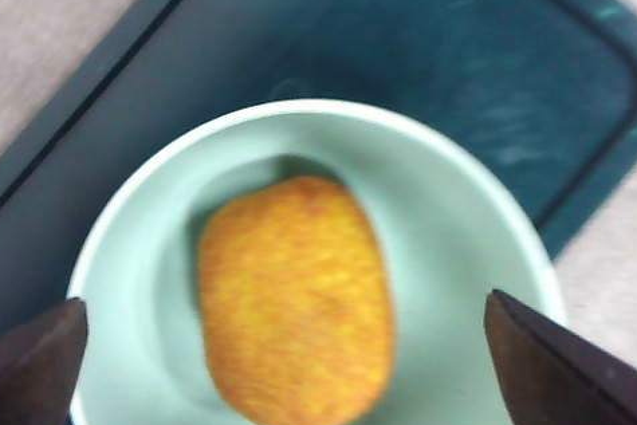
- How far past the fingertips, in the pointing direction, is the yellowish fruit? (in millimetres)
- 32 mm
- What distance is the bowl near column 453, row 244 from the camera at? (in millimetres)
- 173 mm
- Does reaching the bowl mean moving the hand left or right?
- Right
